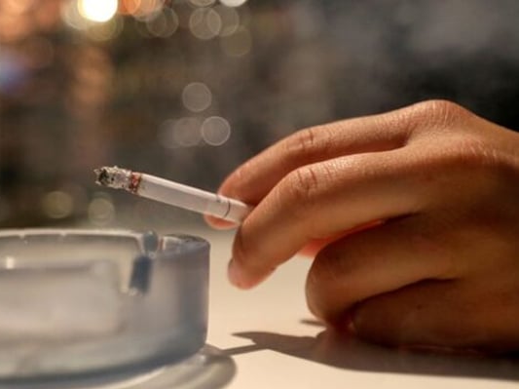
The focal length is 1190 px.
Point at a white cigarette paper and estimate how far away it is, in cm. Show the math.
Position in the image: (172, 192)
Edges: (94, 171), (246, 213)
Apparent size = sqrt((246 - 94)^2 + (213 - 171)^2) = 158 px
Actual size: about 5.5 cm
Distance from the camera = focal length * actual size / apparent size = 1190 * 5.5 / 158 = 41.4 cm
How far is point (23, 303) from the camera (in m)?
0.336
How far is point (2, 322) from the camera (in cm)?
33.7
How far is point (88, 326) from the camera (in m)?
0.340
